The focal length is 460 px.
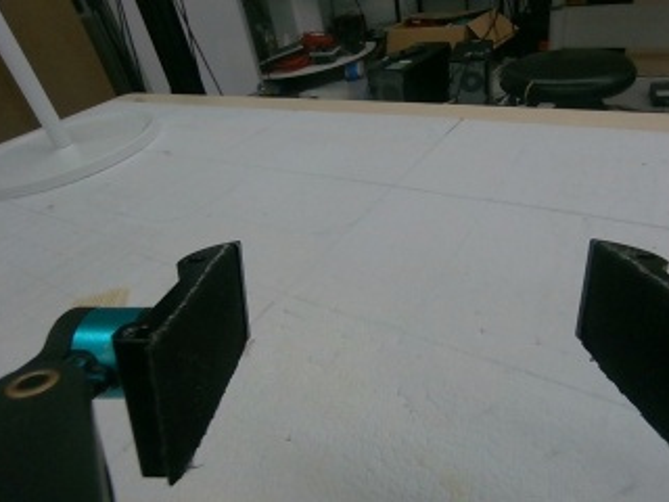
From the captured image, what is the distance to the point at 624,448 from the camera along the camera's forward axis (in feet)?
0.478

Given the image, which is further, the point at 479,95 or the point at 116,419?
the point at 479,95

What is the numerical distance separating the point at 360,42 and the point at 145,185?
10.045 feet

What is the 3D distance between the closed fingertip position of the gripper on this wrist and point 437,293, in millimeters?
122

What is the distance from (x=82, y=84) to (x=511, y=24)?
2.119 m

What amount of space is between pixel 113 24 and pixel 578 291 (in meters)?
1.905

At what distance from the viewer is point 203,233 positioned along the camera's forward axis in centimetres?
32.8

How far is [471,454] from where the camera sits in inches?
6.15

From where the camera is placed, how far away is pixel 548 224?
254 millimetres

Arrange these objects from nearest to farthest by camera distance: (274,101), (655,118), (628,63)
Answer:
(655,118), (274,101), (628,63)

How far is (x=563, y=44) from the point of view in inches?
67.33

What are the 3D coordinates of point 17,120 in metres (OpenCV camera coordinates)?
(-1.102, -0.457, 1.654)

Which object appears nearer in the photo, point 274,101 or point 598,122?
point 598,122

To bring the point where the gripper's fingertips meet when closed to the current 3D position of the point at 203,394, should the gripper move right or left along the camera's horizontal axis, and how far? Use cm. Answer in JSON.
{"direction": "left", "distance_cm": 3.9}

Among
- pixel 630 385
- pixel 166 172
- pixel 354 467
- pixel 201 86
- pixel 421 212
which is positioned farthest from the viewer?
pixel 201 86

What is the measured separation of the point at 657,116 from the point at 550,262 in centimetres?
21.2

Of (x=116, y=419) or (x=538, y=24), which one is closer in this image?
(x=116, y=419)

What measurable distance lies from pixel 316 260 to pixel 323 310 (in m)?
0.045

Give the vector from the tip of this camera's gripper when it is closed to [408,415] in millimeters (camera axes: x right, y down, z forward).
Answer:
(13, 57, 64)

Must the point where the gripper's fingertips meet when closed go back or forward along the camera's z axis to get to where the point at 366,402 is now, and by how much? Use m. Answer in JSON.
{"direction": "forward", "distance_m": 0.073}

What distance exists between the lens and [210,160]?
0.445 meters

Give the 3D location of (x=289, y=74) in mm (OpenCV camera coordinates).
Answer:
(-281, -1126, 2913)

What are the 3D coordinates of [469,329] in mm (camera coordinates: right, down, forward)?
(62, 36, 203)

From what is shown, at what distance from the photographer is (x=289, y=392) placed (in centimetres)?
19.7

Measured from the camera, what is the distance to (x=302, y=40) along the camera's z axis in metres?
3.092

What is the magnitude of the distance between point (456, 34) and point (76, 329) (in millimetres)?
2492

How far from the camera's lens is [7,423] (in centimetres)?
5.5
